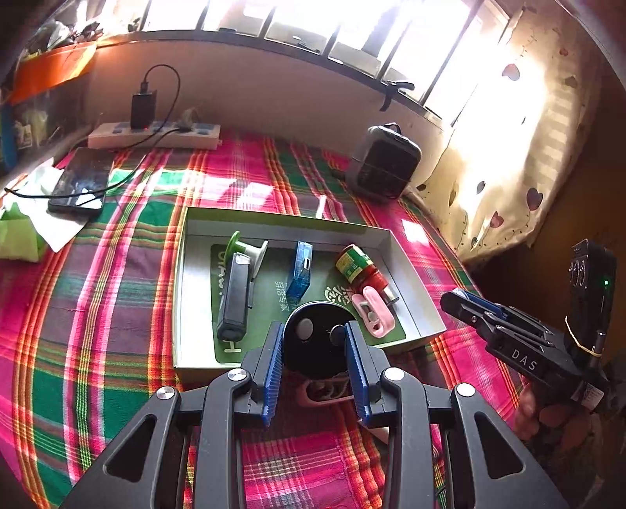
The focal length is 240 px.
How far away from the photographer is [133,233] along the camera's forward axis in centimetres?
19.0

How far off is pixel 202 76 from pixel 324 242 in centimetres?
43.5

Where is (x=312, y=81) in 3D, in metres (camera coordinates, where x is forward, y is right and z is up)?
(0.406, -0.001, 0.394)

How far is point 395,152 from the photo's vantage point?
370 mm

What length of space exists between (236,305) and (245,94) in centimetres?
46.0

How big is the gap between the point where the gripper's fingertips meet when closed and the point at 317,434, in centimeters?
8.9

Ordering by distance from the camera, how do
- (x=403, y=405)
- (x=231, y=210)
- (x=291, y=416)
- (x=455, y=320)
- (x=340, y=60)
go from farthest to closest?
(x=340, y=60) → (x=455, y=320) → (x=231, y=210) → (x=291, y=416) → (x=403, y=405)

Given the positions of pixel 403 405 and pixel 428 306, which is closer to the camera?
pixel 403 405

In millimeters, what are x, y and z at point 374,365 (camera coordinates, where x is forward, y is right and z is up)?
(85, 24, -38)

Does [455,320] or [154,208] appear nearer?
[154,208]

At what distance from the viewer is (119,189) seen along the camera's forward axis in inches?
8.68

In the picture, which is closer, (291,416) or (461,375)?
(291,416)

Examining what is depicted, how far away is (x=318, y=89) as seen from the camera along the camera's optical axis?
0.423 m

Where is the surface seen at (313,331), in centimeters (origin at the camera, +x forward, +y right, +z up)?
(11.7, 0.1, -3.3)

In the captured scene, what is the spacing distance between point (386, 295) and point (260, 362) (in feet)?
0.645

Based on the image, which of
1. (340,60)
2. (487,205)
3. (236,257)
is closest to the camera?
(236,257)

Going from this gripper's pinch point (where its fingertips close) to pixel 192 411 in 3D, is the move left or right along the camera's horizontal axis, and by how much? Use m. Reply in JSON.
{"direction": "left", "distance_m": 0.039}

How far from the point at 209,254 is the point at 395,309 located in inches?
8.12

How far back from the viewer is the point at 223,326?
151mm

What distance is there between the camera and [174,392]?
0.209 ft

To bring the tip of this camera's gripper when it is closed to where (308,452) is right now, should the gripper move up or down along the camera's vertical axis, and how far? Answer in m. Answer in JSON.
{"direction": "down", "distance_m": 0.097}

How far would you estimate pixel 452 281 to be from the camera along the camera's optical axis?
1.177 feet

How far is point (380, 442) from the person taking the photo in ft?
0.498

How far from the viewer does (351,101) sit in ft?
1.492

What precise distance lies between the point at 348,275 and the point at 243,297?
11.6 cm

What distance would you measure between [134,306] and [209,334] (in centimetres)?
6.9

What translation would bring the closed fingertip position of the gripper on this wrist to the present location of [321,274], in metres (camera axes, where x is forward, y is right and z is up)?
(0.122, 0.009, 0.026)
